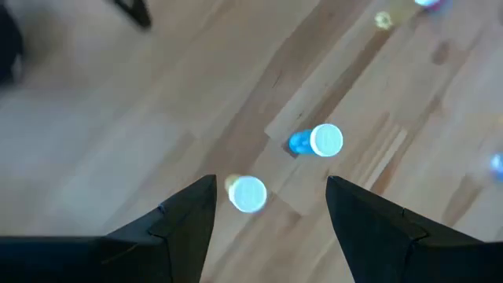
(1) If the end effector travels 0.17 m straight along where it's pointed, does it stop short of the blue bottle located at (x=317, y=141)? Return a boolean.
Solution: False
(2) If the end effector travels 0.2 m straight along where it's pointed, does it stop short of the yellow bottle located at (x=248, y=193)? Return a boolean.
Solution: False
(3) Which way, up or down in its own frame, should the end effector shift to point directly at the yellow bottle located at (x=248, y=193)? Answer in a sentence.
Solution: The gripper should go down.
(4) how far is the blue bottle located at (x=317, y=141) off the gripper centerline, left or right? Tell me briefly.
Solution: From here, 0.041 m right.
